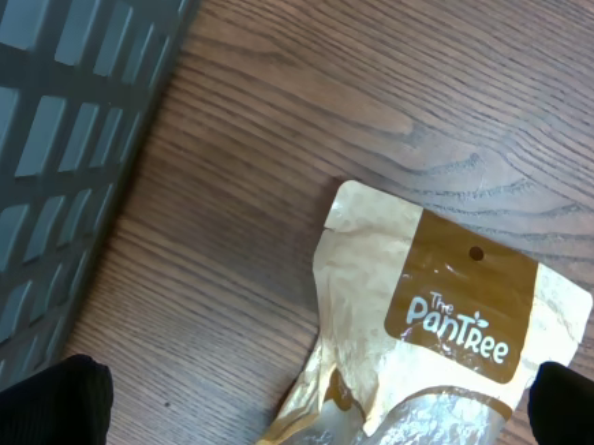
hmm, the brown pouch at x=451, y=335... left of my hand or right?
right
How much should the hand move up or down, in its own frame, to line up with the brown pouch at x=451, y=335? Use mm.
down 66 millimetres
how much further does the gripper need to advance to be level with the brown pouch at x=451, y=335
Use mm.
approx. 94 millimetres
